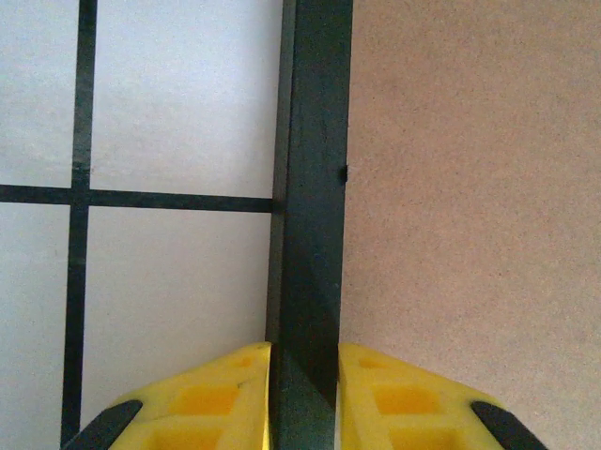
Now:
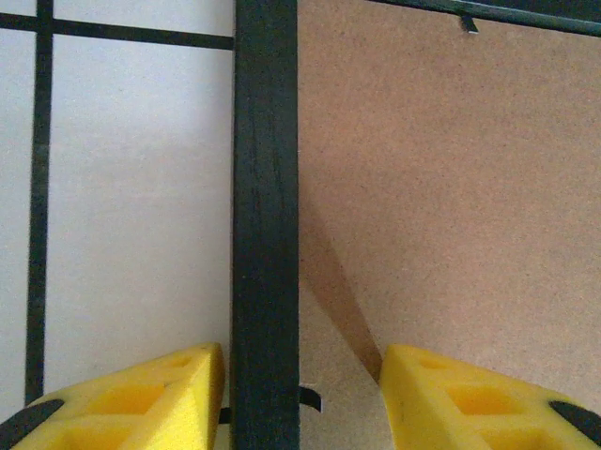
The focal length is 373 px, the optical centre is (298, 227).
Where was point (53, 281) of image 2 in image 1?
[102, 48]
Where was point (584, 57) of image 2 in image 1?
out of view
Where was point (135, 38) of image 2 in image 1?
out of view
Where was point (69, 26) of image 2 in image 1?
out of view
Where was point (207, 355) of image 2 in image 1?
on the gripper
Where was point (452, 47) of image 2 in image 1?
out of view
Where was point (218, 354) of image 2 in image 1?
on the gripper
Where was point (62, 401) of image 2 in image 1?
on the gripper
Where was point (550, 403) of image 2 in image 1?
on the gripper
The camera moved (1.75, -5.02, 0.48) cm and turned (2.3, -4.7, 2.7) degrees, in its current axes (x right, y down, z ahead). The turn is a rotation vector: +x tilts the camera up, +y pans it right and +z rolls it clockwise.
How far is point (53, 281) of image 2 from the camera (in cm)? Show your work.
In image 1: (102, 48)
Lens distortion: small
Corrected for the turn = (102, 48) rotated by (-2.3, 4.7, -2.7) degrees = (135, 81)
Disparity in y = 81 - 281 = -200 px
Pixels from centre = 81 - 227 = -146 px
Depth = (focal length * move down - pixels from centre * move ahead) / disparity = (373 * (-5.02) - (-146) * 0.48) / (-200) = (-1872.46 - (-70.08)) / (-200) = -1802.38 / (-200) = 9.0 cm
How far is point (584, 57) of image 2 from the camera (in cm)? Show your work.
In image 1: out of view, so can't triangulate
Depth ~ 12.2 cm
